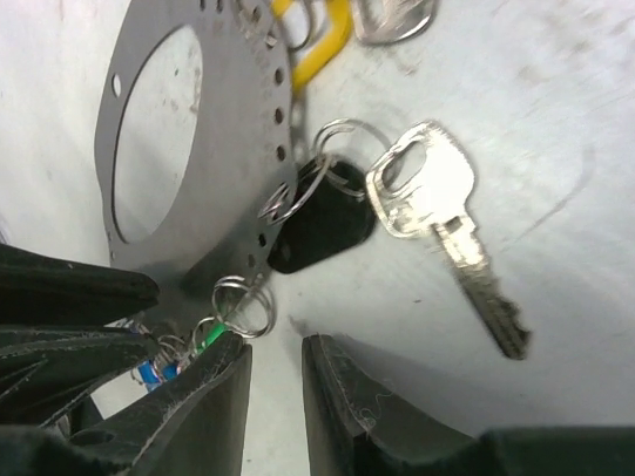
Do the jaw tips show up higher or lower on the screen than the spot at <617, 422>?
Higher.
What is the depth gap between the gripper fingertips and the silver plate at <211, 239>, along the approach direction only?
44 millimetres.
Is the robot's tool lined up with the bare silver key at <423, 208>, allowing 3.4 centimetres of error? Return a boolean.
False
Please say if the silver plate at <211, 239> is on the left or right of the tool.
Left.
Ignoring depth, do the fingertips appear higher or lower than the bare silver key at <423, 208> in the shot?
Lower.
